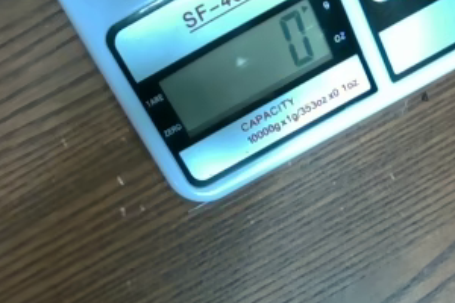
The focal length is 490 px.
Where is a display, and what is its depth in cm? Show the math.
Pixel: (281, 49)
Opposite edges: (175, 109), (320, 27)
Size in pixels = sqrt((320 - 175)^2 + (109 - 27)^2) = 167 px
Real size ≈ 5.1 cm
Distance from the camera = focal length * real size / size in pixels = 490 * 5.1 / 167 = 15.0 cm
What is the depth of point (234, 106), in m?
0.15
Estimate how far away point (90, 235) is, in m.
0.17
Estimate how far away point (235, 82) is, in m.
0.15
